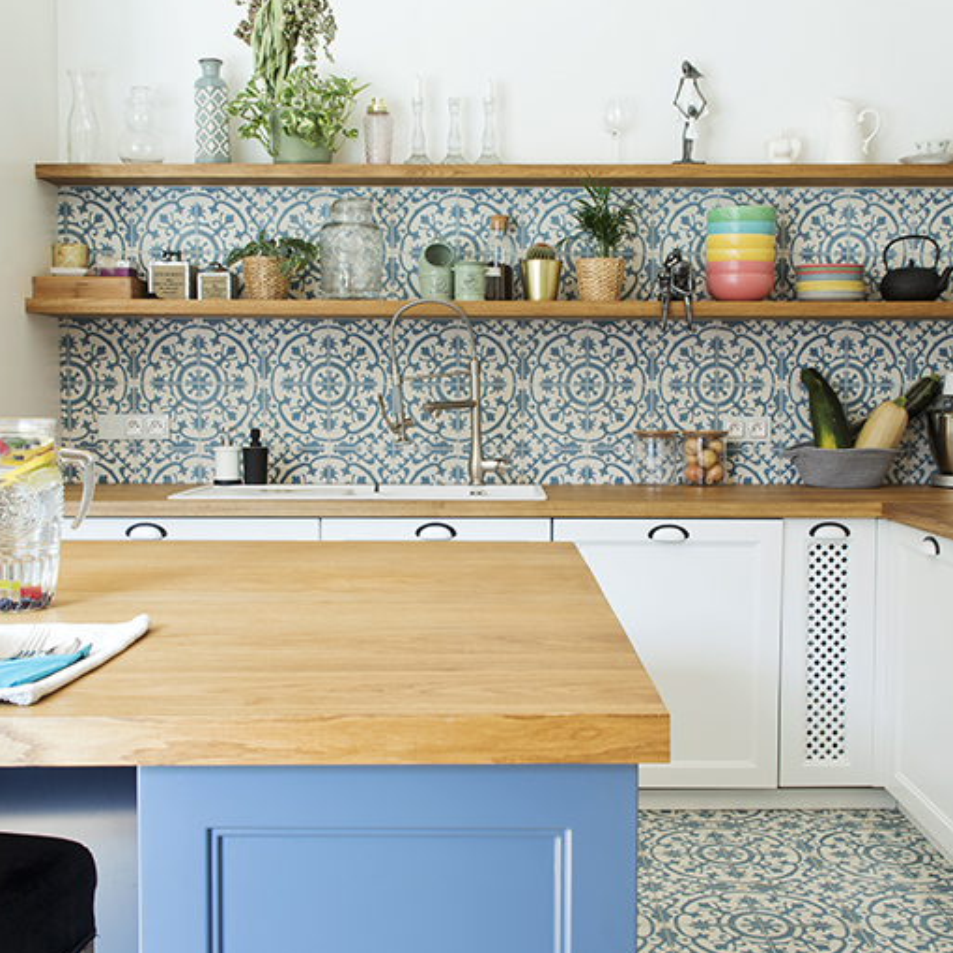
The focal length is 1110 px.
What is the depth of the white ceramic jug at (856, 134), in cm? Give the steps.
Edge pixels: (851, 100), (851, 163)
Real size ≈ 19.5 cm
Size in the image = 163 - 100 = 63 px
Depth = focal length × real size / size in the image = 1110 × 19.5 / 63 = 343.6 cm
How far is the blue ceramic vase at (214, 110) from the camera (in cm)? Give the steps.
Edge pixels: (210, 56), (213, 163)
Real size ≈ 32.9 cm
Size in the image = √((213 - 210)² + (163 - 56)²) = 107 px
Depth = focal length × real size / size in the image = 1110 × 32.9 / 107 = 341.3 cm
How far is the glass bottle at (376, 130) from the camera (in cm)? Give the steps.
Edge pixels: (378, 97), (376, 164)
Real size ≈ 20.8 cm
Size in the image = √((378 - 376)² + (164 - 97)²) = 67 px
Depth = focal length × real size / size in the image = 1110 × 20.8 / 67 = 344.6 cm
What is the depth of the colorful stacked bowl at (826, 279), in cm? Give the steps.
Edge pixels: (795, 281), (864, 281)
Real size ≈ 21.1 cm
Size in the image = 864 - 795 = 69 px
Depth = focal length × real size / size in the image = 1110 × 21.1 / 69 = 339.4 cm
